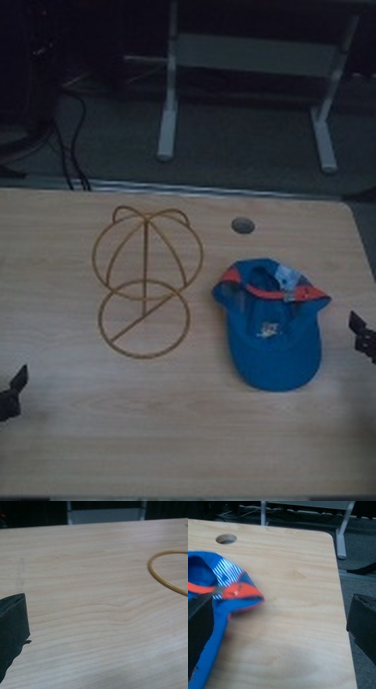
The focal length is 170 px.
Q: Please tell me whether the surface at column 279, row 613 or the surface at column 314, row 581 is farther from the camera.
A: surface at column 314, row 581
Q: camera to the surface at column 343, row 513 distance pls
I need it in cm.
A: 194.1
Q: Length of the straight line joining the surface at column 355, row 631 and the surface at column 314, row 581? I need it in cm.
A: 22.0
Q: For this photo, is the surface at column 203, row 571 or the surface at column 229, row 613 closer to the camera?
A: surface at column 229, row 613
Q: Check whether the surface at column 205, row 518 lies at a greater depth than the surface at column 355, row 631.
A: yep
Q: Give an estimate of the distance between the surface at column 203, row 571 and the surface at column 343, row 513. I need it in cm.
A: 203.2
